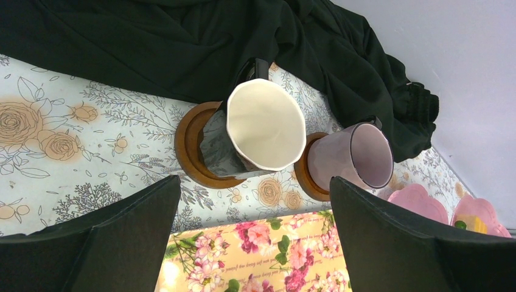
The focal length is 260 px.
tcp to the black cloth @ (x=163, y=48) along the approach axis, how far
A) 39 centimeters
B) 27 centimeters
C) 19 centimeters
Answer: C)
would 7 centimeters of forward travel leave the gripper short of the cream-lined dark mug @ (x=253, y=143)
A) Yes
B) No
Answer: A)
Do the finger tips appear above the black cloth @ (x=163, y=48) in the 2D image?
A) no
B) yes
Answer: A)
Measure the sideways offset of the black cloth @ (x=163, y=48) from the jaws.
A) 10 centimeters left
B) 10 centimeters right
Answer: A)
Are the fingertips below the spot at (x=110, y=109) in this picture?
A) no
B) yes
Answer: B)
